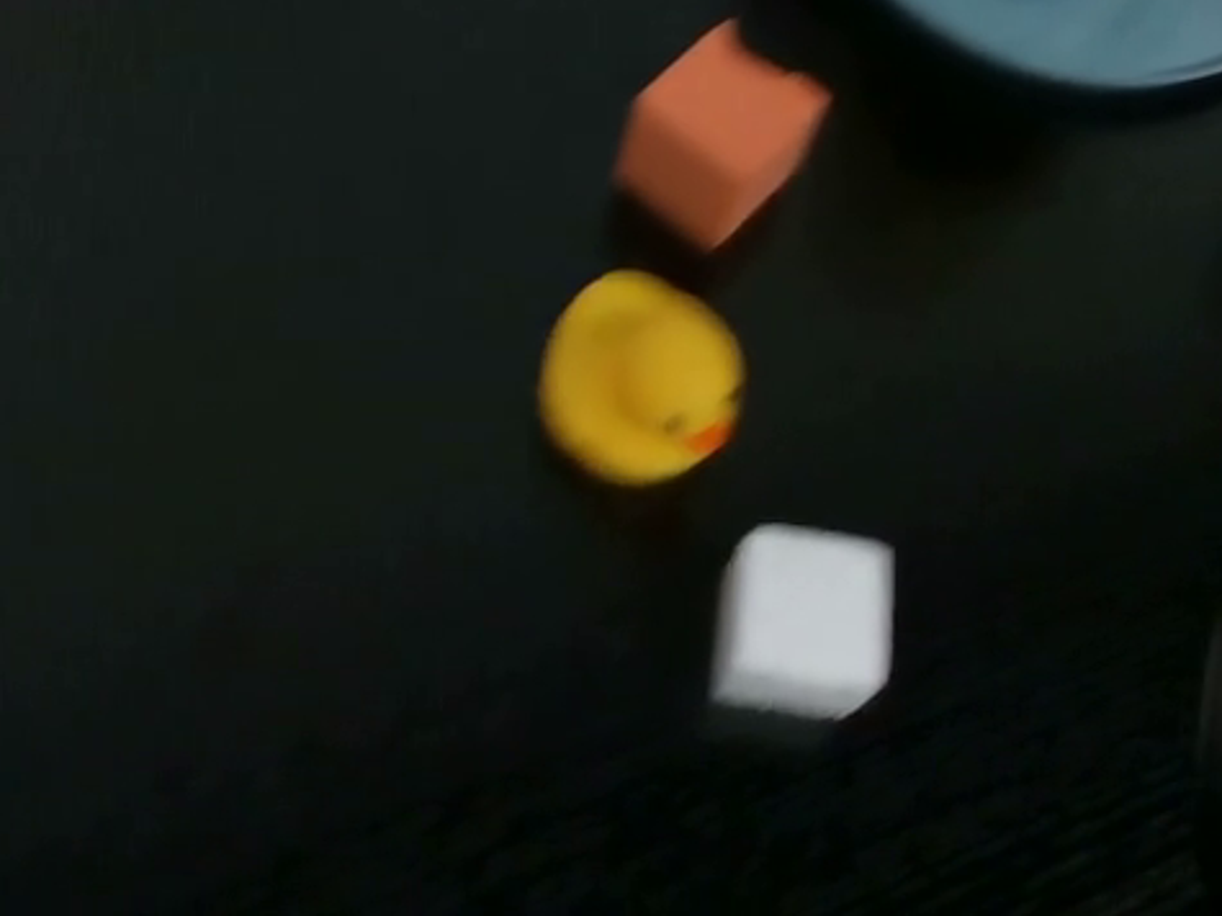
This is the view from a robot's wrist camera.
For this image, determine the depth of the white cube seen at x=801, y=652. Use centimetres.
38.8 centimetres
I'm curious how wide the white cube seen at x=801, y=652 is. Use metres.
0.043 metres
